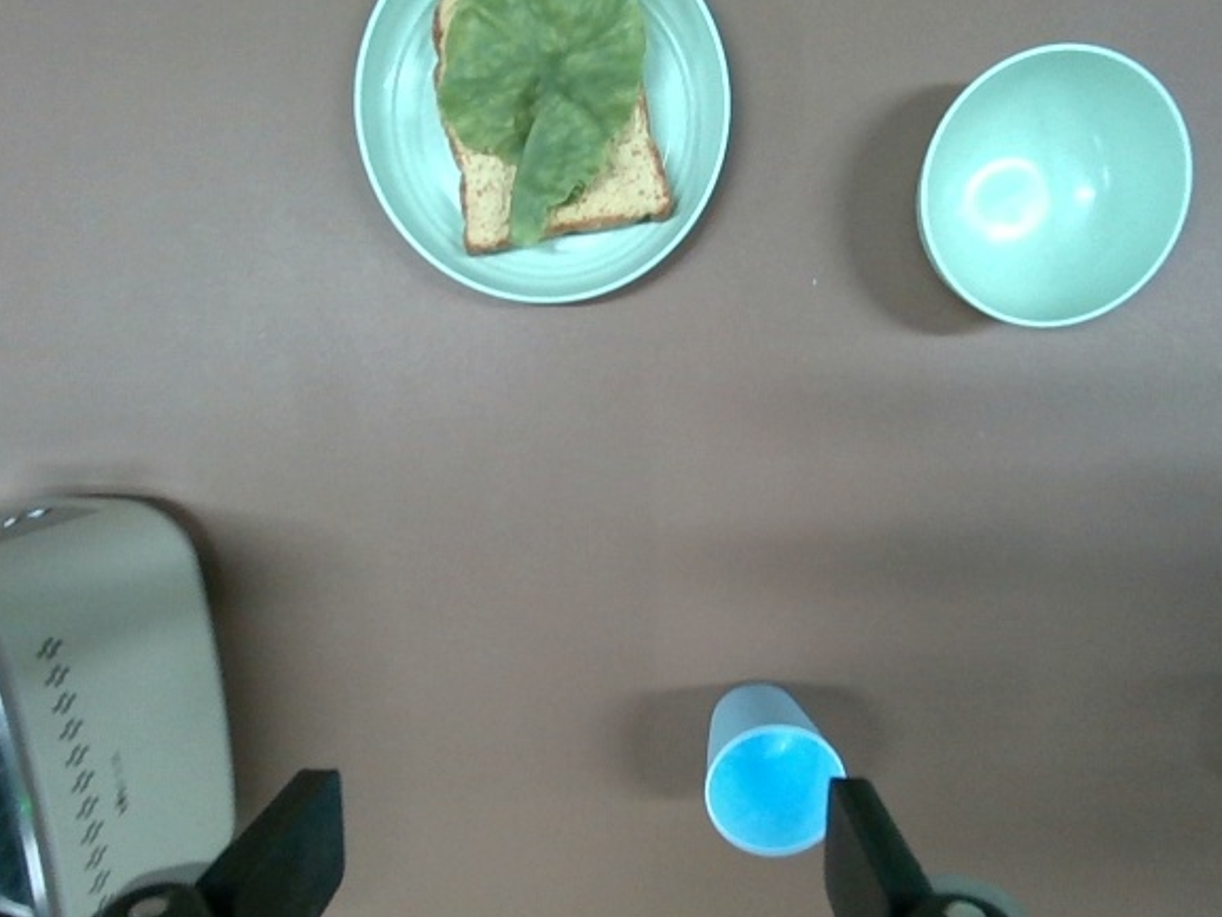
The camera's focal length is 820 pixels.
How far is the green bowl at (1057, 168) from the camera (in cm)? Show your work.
Actual size ≈ 13.2 cm
Edge pixels: (939, 126), (1172, 242)
Apparent size = √((1172 − 939)² + (242 − 126)²) = 260 px
Depth = focal length × actual size ÷ apparent size = 820 × 13.2 ÷ 260 = 41.6 cm
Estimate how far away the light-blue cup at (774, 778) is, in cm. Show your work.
Actual size ≈ 9.5 cm
Edge pixels: (769, 856), (780, 689)
Apparent size = √((780 − 769)² + (856 − 689)²) = 167 px
Depth = focal length × actual size ÷ apparent size = 820 × 9.5 ÷ 167 = 46.6 cm
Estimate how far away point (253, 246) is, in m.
0.469
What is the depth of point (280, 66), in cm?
44.9
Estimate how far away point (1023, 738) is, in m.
0.526
